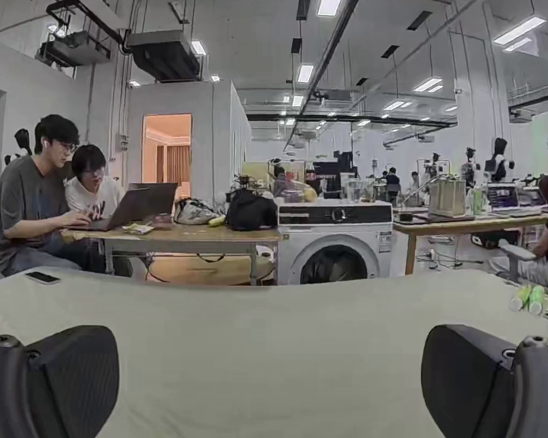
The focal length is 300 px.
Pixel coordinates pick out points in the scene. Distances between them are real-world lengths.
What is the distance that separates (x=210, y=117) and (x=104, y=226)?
5.274 meters

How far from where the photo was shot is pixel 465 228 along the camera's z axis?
143.6cm

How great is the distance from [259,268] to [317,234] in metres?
0.334

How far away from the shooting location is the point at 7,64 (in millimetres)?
3093

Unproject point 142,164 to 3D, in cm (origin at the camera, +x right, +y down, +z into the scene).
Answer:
(-276.6, -109.4, 595.6)

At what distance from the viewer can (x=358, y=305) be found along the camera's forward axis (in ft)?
3.085

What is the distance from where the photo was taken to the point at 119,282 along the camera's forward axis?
106.0 cm

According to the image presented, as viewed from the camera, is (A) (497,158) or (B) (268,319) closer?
(B) (268,319)

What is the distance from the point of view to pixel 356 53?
7816 mm

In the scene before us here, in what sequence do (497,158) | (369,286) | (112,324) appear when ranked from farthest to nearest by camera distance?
(497,158)
(369,286)
(112,324)

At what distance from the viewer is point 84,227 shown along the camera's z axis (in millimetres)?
1219

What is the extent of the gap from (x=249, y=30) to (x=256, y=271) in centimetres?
749.4

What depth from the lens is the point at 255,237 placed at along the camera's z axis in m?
1.257

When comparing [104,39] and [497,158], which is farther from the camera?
[104,39]

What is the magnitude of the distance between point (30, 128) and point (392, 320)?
555.2 cm

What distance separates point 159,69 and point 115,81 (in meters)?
1.022

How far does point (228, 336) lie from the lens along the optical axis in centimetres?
73.6

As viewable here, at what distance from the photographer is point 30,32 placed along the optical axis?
397.5 centimetres

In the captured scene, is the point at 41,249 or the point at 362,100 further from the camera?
the point at 362,100

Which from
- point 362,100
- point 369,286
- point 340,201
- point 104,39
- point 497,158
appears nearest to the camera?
point 369,286

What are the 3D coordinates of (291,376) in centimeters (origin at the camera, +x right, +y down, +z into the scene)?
(3.6, 31.9, 57.0)

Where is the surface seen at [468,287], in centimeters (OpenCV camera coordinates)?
(72.3, 27.4, 98.7)

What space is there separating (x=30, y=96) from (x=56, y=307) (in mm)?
5046
